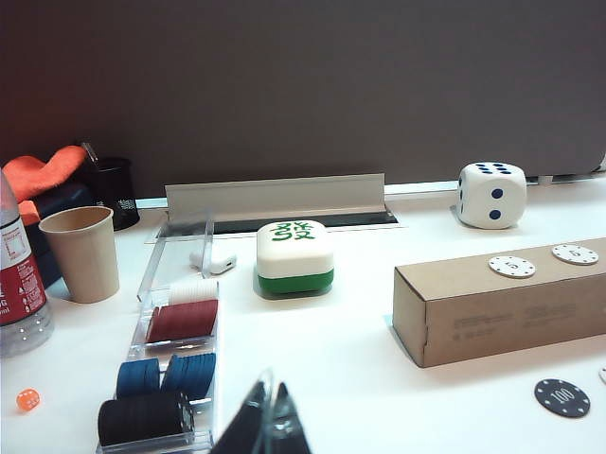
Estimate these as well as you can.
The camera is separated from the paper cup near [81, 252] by 46.4 cm.
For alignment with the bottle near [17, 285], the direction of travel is left.
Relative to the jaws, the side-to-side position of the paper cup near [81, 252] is 24.0 cm left.
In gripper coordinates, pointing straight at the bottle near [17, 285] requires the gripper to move down.
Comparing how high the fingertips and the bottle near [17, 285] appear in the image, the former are lower.
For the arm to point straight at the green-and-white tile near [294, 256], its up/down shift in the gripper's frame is 17.3 cm down.
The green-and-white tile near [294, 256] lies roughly 37.0 cm from the fingertips.
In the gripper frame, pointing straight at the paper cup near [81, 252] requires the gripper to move down.
